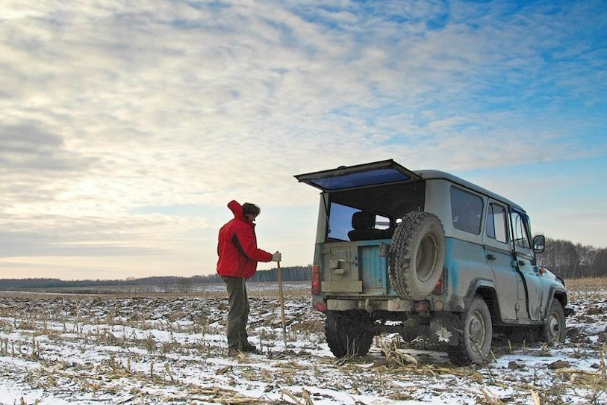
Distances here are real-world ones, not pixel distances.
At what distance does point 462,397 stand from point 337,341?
2599mm

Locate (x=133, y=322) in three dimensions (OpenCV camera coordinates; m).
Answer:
(-3.67, 2.58, 12.09)

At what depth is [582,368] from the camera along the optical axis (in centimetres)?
609

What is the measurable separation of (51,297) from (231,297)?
31.5 metres

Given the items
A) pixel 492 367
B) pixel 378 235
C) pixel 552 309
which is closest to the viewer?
pixel 492 367

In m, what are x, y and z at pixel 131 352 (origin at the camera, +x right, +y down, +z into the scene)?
(-2.32, 2.03, 7.59)

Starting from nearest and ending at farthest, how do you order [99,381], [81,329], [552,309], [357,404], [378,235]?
[357,404] < [99,381] < [378,235] < [552,309] < [81,329]

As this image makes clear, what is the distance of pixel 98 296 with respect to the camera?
33677mm

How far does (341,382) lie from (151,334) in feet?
16.5

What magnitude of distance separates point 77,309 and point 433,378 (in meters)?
16.4

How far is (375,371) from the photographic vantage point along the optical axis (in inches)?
237

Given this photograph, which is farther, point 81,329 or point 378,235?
point 81,329

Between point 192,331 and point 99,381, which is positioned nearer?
point 99,381

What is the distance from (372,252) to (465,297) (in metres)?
1.17

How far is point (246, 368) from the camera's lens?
615 cm

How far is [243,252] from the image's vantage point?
25.8 feet

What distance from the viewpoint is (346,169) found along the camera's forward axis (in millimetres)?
6508

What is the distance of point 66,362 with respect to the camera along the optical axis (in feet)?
21.4

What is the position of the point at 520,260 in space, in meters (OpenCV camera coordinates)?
(3.18, 0.85, 8.36)

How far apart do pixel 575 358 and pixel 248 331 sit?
5.97 meters

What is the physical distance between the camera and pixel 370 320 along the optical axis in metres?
7.27

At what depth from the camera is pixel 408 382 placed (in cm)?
546

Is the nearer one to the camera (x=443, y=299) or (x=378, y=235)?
(x=443, y=299)
